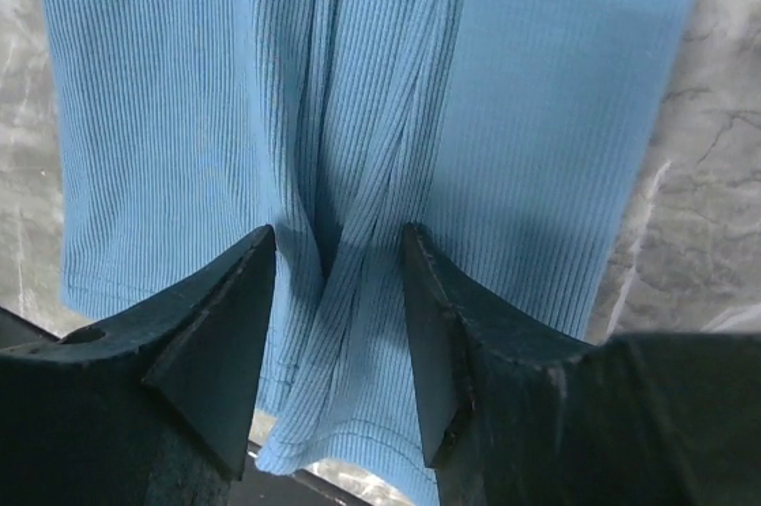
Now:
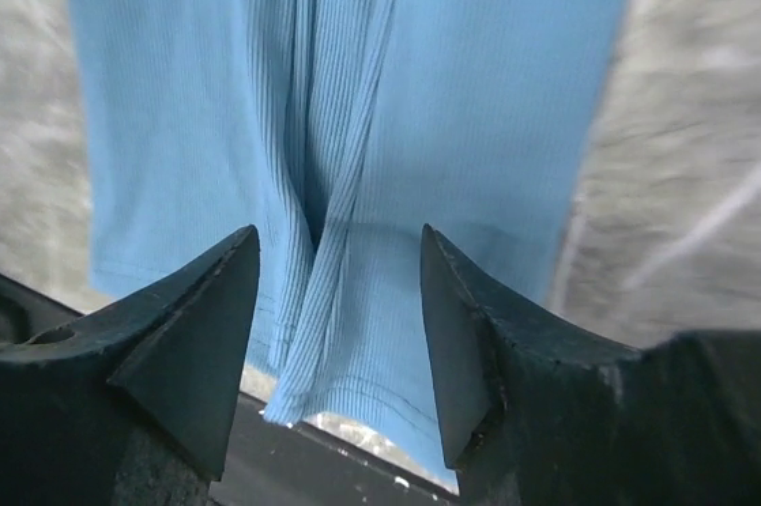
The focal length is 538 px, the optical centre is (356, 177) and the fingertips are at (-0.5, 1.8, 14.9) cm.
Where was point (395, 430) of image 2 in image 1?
[404, 479]
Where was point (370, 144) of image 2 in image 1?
[399, 158]
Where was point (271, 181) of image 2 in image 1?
[278, 193]
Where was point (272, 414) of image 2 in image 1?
[266, 462]
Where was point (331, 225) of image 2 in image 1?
[346, 250]
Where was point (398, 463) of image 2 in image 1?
out of view
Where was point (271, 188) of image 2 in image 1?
[277, 201]
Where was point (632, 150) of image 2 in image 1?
[703, 198]
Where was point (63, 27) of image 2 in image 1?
[32, 16]
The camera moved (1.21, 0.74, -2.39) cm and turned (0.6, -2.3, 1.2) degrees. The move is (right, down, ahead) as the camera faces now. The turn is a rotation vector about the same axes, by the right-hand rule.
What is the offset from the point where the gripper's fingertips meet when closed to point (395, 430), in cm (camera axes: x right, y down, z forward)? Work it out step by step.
Match in image 1: (404, 479)
Lens distortion: small
Corrected for the turn = (404, 479) rotated by (-0.6, 2.3, -1.2) degrees = (433, 487)
Parallax in y = 487 - 430 = 57 px
Pixels from centre = 487 - 177 = 310 px
Depth = (focal length × move down - pixels from centre × move ahead) / parallax = (538 × 0.74 - 310 × (-2.39)) / 57 = (398.12 - (-740.9)) / 57 = 1139.02 / 57 = 20.0 cm
Right of the camera = (x - centre x) × depth / focal length = (395 - 356) × 20.0 / 538 = 1.4 cm
Down from the camera = (y - centre y) × depth / focal length = (430 - 177) × 20.0 / 538 = 9.4 cm
From the fingertips = (right, down, depth) - fingertips = (1.4, 9.4, 20.0) - (-0.5, 1.8, 14.9) = (1.9, 7.6, 5.1) cm
Between the fingers? no
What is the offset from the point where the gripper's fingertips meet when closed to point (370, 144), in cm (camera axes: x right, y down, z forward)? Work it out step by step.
Match in image 1: (399, 158)
Lens distortion: small
Corrected for the turn = (399, 158) rotated by (-0.6, 2.3, -1.2) degrees = (420, 162)
Parallax in x = 420 - 370 = 50 px
Pixels from centre = 420 - 356 = 64 px
Depth = (focal length × move right - pixels from centre × move ahead) / parallax = (538 × 1.21 - 64 × (-2.39)) / 50 = (650.98 - (-152.96)) / 50 = 803.94 / 50 = 16.1 cm
Right of the camera = (x - centre x) × depth / focal length = (370 - 356) × 16.1 / 538 = 0.4 cm
Down from the camera = (y - centre y) × depth / focal length = (144 - 177) × 16.1 / 538 = -1.0 cm
From the fingertips = (right, down, depth) - fingertips = (0.4, -1.0, 16.1) - (-0.5, 1.8, 14.9) = (0.9, -2.8, 1.2) cm
Between the fingers? no
